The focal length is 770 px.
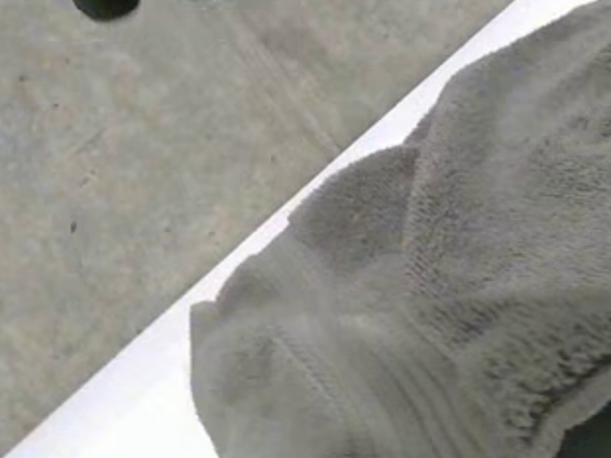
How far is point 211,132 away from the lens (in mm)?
676

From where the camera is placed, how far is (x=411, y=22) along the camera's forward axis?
725 mm

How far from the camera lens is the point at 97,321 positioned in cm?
65.9

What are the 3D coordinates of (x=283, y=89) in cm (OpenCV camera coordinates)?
(-1.7, -12.4, 69.2)

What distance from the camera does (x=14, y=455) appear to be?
618 millimetres

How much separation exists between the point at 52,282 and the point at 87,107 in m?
0.141

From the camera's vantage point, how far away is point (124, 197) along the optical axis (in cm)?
65.8

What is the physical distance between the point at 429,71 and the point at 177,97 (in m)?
0.237

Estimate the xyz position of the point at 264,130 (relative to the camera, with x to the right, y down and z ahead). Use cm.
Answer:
(-3.4, -8.7, 68.9)

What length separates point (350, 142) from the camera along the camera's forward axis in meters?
0.713

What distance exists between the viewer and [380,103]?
719mm

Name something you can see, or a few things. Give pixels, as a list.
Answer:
- towel (448, 356)

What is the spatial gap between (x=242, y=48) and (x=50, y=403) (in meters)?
0.330

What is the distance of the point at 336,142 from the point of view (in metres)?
0.709

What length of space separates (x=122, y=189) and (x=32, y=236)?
0.076 m
